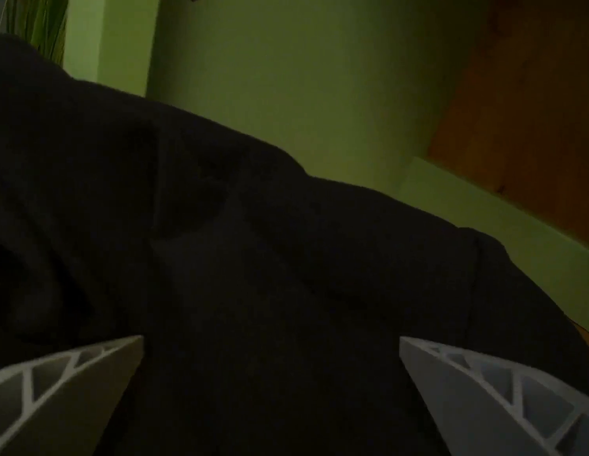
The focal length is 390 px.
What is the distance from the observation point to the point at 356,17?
22.2cm

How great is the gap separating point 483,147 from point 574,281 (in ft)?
0.431

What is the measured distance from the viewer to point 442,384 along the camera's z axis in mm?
88

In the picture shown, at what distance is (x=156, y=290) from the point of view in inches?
4.20

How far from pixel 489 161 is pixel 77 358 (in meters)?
0.336

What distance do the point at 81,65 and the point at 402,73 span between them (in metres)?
0.220

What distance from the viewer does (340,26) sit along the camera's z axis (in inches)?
8.56

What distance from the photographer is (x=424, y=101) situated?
0.312m

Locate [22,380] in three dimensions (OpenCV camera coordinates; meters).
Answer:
(-0.057, 0.032, 0.071)

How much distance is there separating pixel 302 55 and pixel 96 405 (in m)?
0.195

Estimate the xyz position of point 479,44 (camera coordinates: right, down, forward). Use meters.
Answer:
(0.159, -0.157, 0.315)

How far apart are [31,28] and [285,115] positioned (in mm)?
459

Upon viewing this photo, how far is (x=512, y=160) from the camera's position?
312 millimetres

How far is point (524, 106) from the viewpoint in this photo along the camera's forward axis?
30.1 cm

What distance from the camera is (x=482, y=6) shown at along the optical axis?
0.297m

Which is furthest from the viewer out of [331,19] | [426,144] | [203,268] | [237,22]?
[426,144]

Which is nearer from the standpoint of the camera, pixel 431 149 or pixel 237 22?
pixel 237 22

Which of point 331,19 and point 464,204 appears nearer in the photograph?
point 331,19

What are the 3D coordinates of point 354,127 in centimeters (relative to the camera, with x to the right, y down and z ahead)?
(4.3, -7.1, 27.2)

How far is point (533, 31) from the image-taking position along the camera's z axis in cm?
28.5

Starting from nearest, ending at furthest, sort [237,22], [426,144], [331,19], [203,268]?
[203,268] → [237,22] → [331,19] → [426,144]

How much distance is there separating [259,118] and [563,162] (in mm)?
243

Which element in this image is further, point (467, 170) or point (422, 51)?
point (467, 170)
